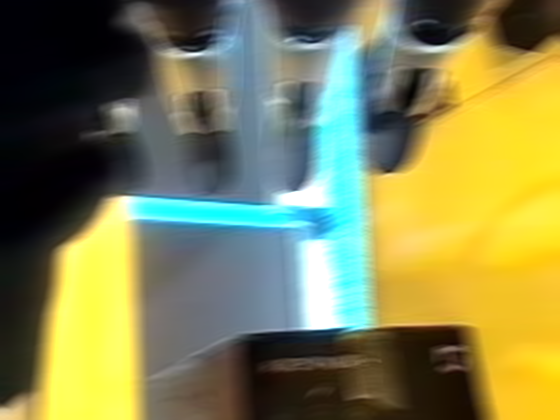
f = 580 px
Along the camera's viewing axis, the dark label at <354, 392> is 509 millimetres out.
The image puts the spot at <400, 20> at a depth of 118 millimetres.
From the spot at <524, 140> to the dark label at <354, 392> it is 265 millimetres.
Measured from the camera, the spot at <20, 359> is 72 millimetres away.
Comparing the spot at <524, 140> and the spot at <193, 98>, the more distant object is the spot at <524, 140>.
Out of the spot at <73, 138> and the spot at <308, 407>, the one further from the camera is the spot at <308, 407>.
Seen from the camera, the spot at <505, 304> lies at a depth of 513 millimetres.
